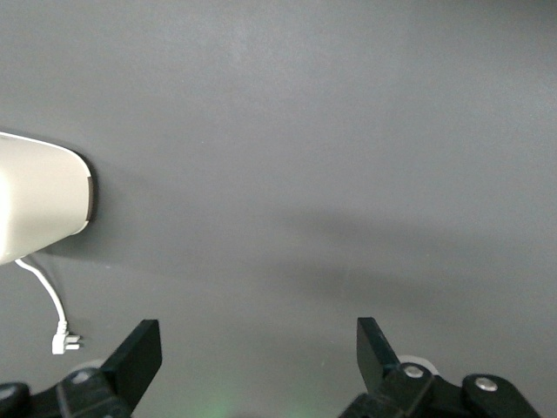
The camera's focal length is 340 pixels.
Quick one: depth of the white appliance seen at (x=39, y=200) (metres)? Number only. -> 0.405
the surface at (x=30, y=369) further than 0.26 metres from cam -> Yep.
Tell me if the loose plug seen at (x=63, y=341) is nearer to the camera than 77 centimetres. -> Yep.
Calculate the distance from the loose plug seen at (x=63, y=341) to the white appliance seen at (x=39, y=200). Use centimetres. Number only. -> 30.6
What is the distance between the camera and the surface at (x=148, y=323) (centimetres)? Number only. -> 14.4
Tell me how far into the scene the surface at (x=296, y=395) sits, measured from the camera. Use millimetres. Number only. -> 584
